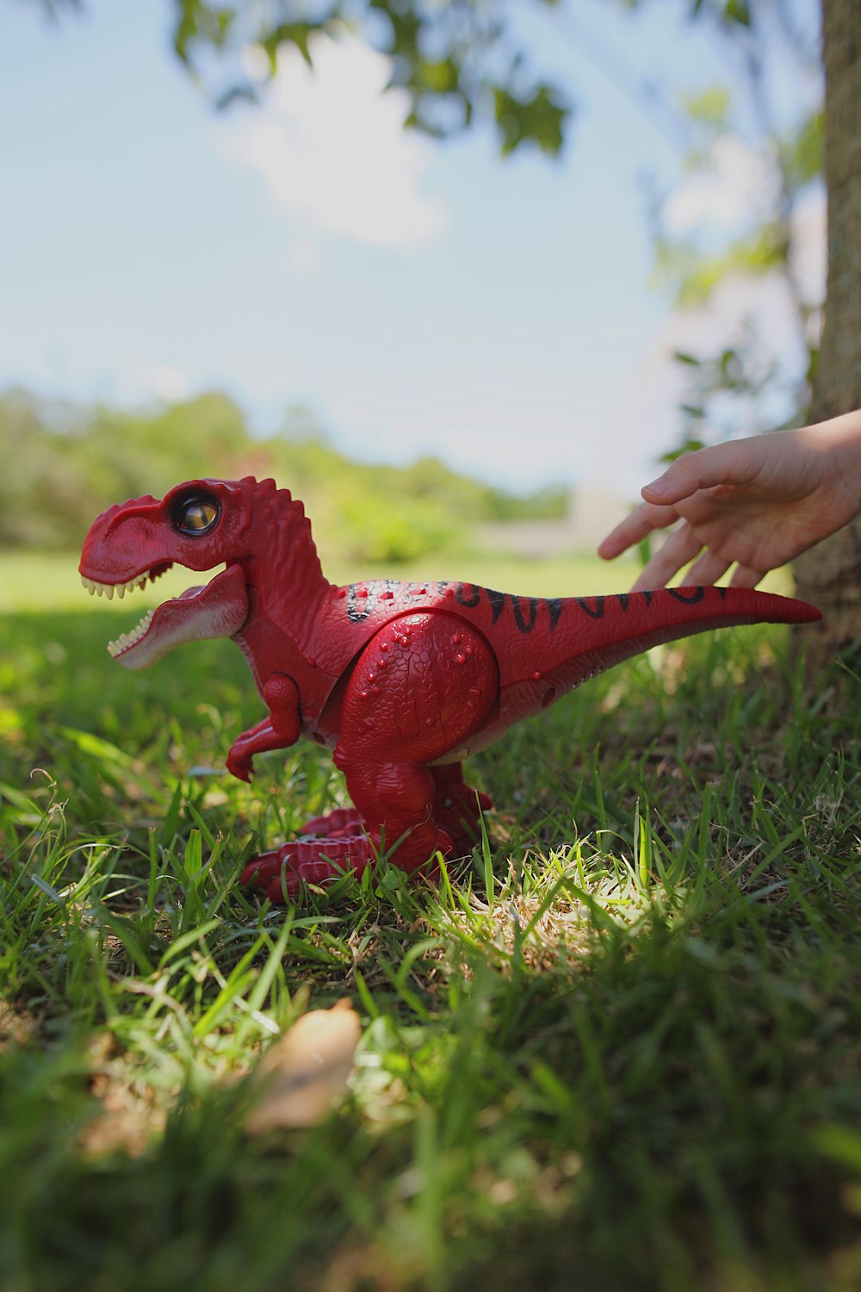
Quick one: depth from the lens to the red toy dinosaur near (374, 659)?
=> Around 35.6 centimeters.
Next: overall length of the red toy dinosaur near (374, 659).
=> Around 29.0 centimeters.
